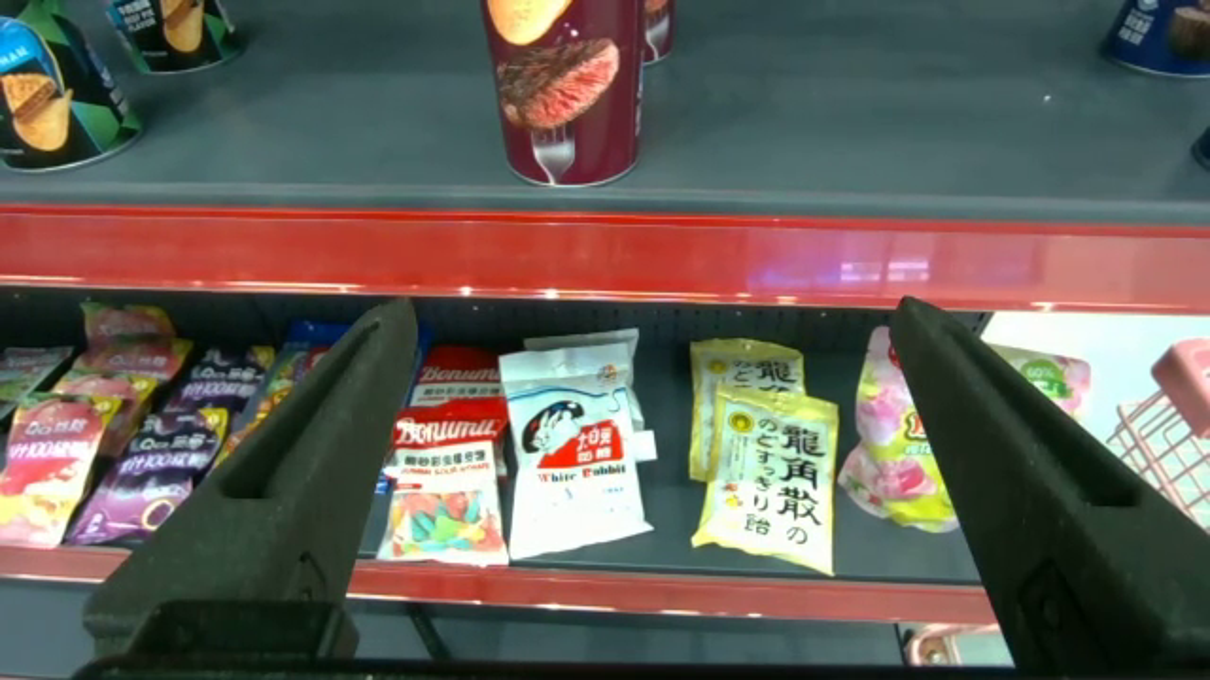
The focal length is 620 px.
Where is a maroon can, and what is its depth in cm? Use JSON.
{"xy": [564, 44], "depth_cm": 23.1}
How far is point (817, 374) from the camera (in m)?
0.733
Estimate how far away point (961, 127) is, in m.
0.315
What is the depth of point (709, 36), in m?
0.399
